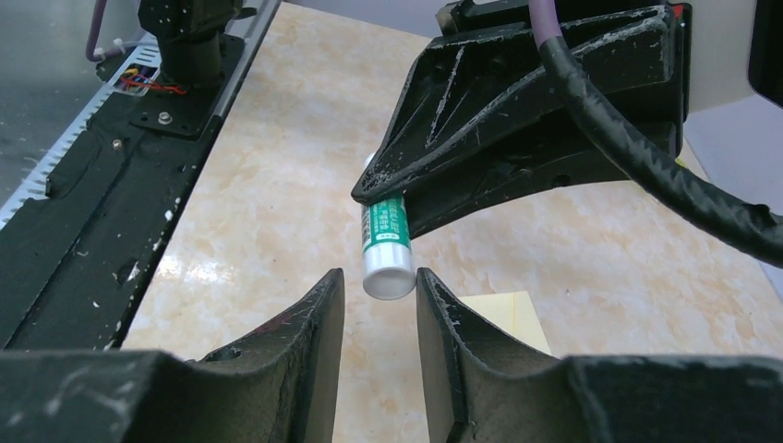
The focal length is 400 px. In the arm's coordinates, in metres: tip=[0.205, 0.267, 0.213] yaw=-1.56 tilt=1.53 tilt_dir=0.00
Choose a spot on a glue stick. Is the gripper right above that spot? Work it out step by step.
Glue stick: pixel (390, 271)
Spot straight below the gripper: (381, 279)
Error right in the image ≈ 0.001 m
Error up in the image ≈ -0.003 m
Image right, in the arm's axes = (cos(yaw), sin(yaw)) = (cos(-1.56), sin(-1.56)) = (0.011, -1.000)
Image up, in the arm's axes = (-sin(yaw), cos(yaw)) = (1.000, 0.011)
Move = error right · image right + error up · image up = 0.001 · (0.011, -1.000) + (-0.003) · (1.000, 0.011) = (-0.003, -0.001) m
New position = tip + move = (0.205, 0.267) + (-0.003, -0.001) = (0.202, 0.266) m
Length of the move = √((-0.003)² + (-0.001)²) = 0.003 m
Lined up (within 0.02 m)? 0.003 < 0.02, so yes
